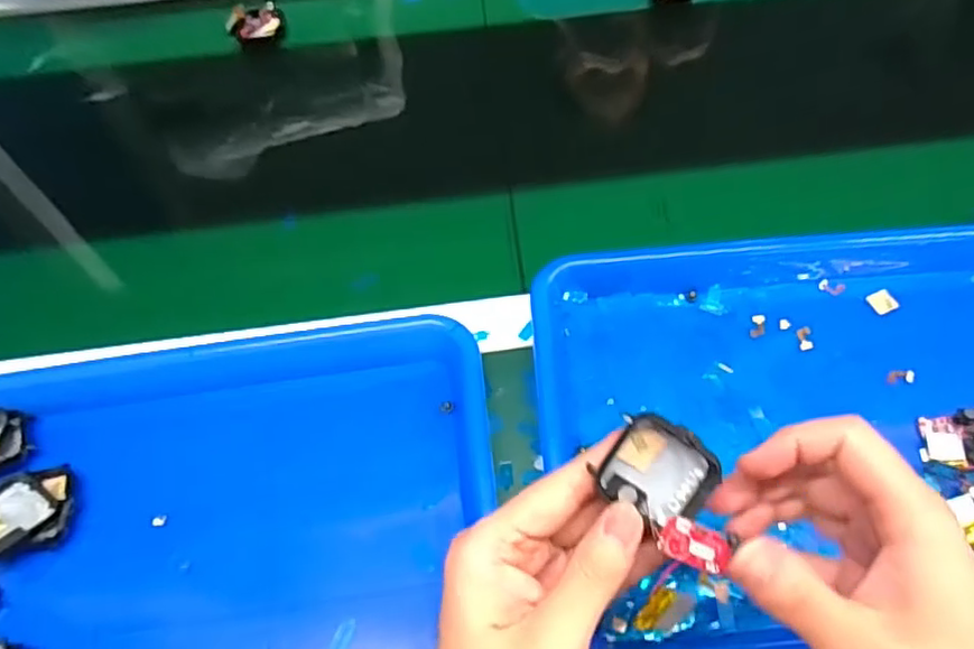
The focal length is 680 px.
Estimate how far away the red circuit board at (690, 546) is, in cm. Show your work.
Endpoints: (657, 532), (731, 558)
True span ≈ 3.0 cm
Apparent span = √((731 - 657)² + (558 - 532)²) = 78 px
Distance from the camera = focal length · true span / apparent span = 680 · 3.0 / 78 = 26.2 cm
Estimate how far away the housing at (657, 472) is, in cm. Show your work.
Endpoints: (614, 441), (705, 504)
True span ≈ 4.2 cm
Apparent span = √((705 - 614)² + (504 - 441)²) = 111 px
Distance from the camera = focal length · true span / apparent span = 680 · 4.2 / 111 = 25.7 cm
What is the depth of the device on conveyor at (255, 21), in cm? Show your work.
Endpoints: (226, 24), (285, 23)
True span ≈ 5.2 cm
Apparent span = √((285 - 226)² + (24 - 23)²) = 59 px
Distance from the camera = focal length · true span / apparent span = 680 · 5.2 / 59 = 59.9 cm
